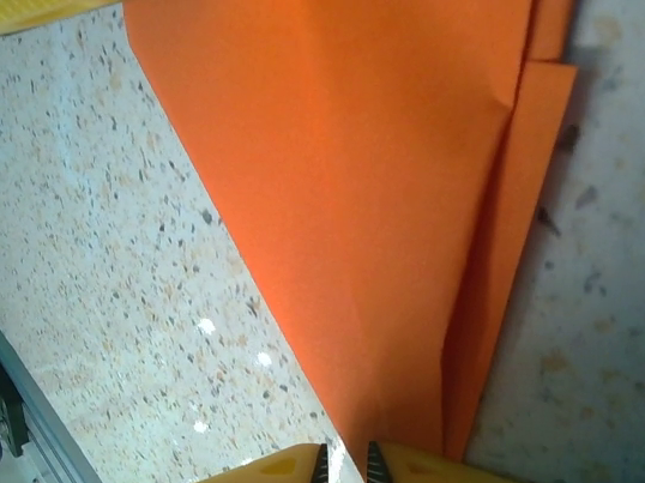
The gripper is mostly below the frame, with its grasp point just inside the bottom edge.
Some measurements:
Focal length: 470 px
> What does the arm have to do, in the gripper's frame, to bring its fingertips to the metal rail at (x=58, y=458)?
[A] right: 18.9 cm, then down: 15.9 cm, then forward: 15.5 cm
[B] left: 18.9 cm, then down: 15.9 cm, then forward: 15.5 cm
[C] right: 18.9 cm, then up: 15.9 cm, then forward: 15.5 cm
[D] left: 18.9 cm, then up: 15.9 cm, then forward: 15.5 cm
[B]
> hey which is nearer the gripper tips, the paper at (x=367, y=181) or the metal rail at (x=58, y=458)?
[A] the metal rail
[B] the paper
[B]
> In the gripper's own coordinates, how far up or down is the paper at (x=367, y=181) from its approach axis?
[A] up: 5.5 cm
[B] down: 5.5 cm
[A]
